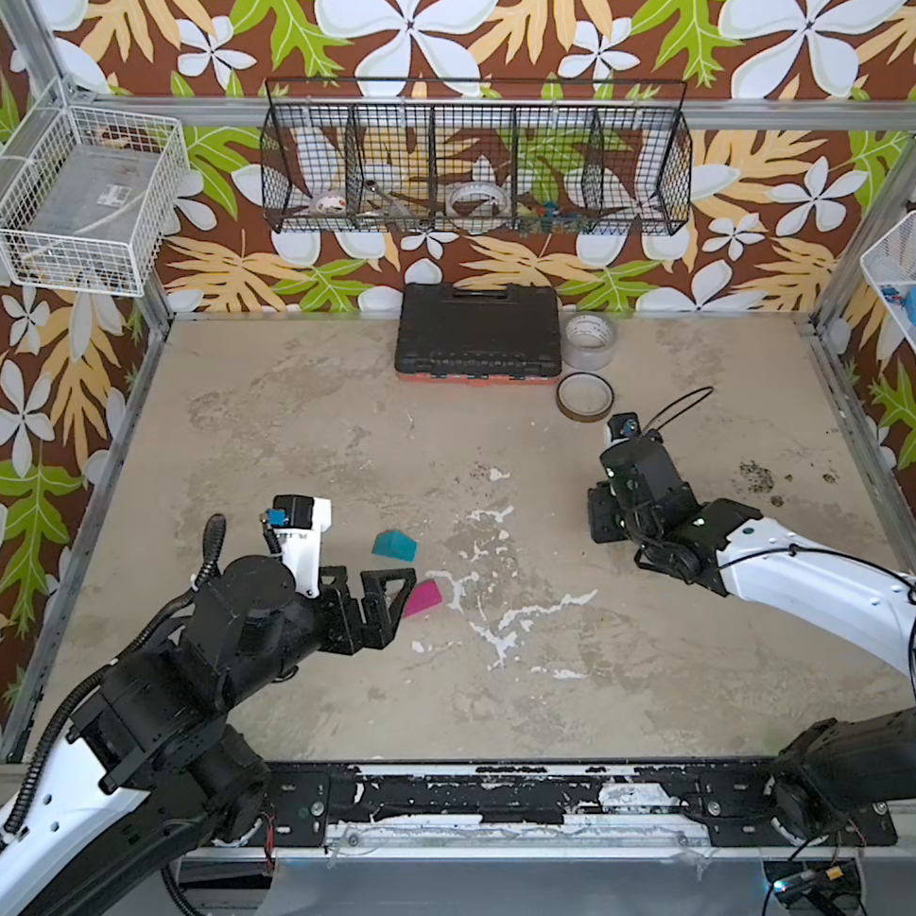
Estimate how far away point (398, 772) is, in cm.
78.8
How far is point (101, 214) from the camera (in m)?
0.850
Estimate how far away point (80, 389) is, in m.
1.020
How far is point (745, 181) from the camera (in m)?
1.057
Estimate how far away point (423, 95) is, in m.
0.949
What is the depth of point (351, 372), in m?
1.155
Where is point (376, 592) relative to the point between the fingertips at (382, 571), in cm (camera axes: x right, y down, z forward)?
0.6, -0.8, -9.8
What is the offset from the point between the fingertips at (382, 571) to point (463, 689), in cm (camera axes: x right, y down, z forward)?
8.5, 17.6, 12.4
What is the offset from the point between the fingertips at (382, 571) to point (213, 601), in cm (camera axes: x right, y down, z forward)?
-9.9, -3.5, -21.3
